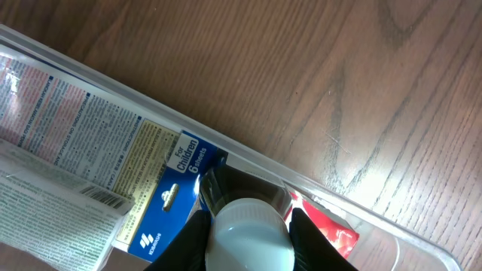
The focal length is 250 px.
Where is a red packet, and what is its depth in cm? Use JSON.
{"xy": [337, 230], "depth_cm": 18.0}
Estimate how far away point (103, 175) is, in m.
0.17
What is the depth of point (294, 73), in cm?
20.8
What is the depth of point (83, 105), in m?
0.17
